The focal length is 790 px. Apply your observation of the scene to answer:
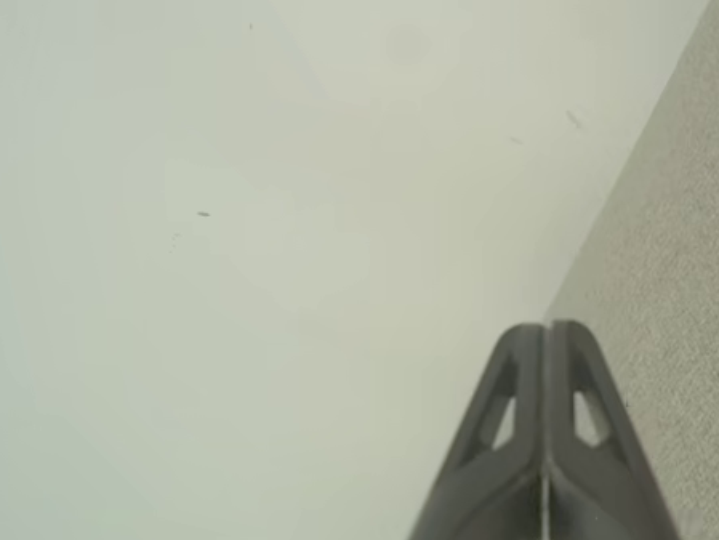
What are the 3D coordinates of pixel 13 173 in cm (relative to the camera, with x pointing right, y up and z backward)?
(-25.7, 7.2, -70.2)

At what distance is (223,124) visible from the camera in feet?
2.155

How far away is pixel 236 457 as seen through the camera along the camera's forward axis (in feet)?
2.641

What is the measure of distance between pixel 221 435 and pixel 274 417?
5.5cm

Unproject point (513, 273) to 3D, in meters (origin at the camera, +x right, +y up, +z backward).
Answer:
(0.129, -0.002, -0.667)

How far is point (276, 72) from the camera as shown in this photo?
631 mm

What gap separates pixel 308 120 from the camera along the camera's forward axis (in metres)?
0.642

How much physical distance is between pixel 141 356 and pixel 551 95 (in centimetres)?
42.8

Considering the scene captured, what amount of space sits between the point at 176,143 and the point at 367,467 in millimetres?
342

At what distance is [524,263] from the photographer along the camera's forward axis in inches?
26.04

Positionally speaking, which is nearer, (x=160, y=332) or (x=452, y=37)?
(x=452, y=37)

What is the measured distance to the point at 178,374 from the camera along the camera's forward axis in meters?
0.770

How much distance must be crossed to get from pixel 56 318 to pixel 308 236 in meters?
0.232

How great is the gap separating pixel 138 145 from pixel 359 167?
0.167 meters

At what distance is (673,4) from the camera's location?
1.797 ft

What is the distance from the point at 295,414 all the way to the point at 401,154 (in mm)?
276

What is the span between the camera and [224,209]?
689mm

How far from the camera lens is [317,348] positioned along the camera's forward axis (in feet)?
2.406

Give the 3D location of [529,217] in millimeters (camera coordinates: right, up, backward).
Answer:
(137, 45, -642)

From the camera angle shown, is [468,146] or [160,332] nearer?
[468,146]
